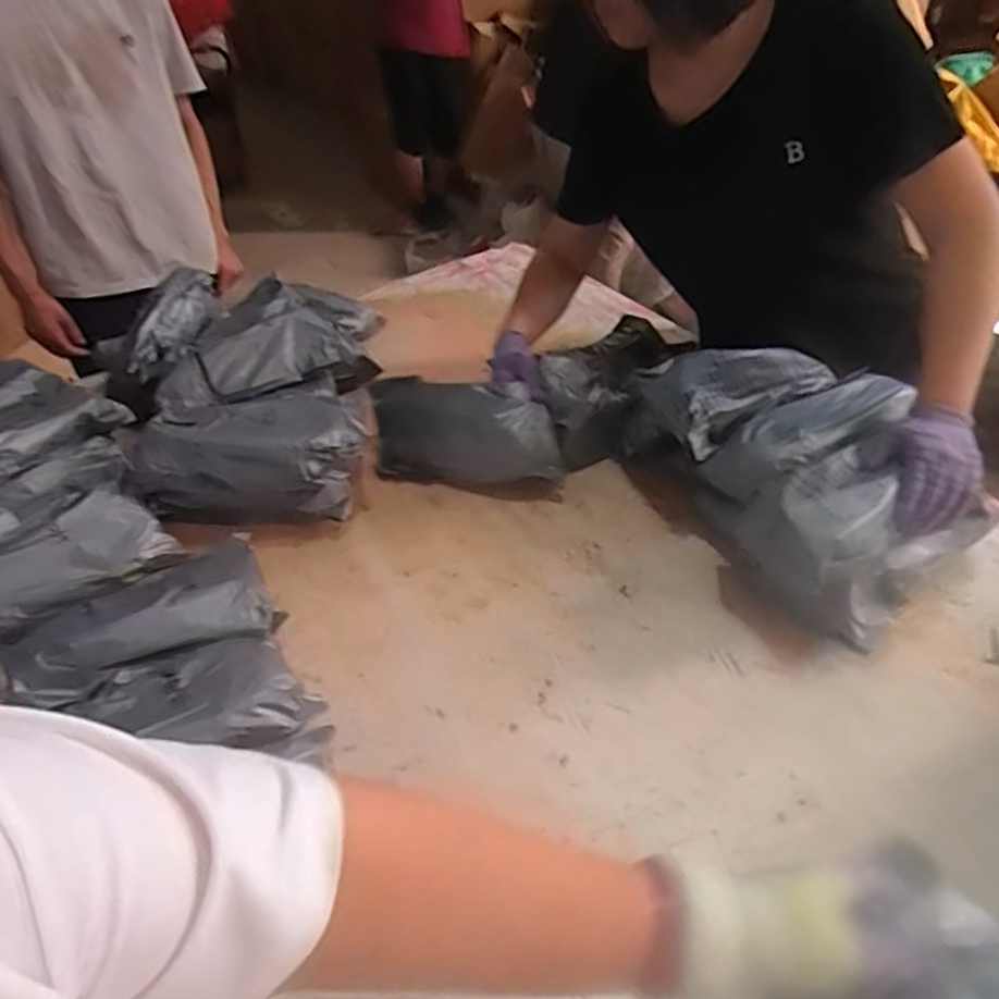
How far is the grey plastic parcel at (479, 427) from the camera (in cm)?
101.1
